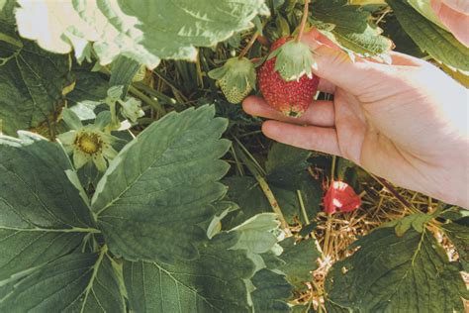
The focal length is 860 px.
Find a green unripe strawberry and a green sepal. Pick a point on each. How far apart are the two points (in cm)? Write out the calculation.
Green unripe strawberry: at (235, 78), depth ≈ 44.3 cm
Green sepal: at (294, 60), depth ≈ 41.4 cm
Difference across the image ≈ 2.9 cm
Depth difference = 44.3 - 41.4 = 2.9 cm
Straight-line distance = √(difference across the image² + depth difference²) = √(2.9² + 2.9²) = 4.1 cm
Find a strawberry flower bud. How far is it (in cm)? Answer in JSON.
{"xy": [88, 141], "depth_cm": 40.4}
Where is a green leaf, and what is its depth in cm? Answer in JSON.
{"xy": [163, 187], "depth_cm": 38.6}
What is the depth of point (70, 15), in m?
0.325
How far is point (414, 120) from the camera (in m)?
0.457
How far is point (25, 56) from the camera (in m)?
0.428
